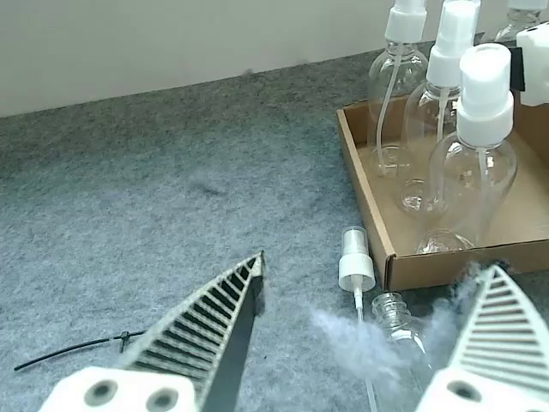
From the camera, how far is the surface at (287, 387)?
22.2 cm
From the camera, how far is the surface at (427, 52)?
42.5 cm
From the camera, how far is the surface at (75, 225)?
34.0 cm
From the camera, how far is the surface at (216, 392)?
8.6 cm
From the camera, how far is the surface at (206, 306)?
10.5 cm
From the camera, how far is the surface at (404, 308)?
22.2 cm
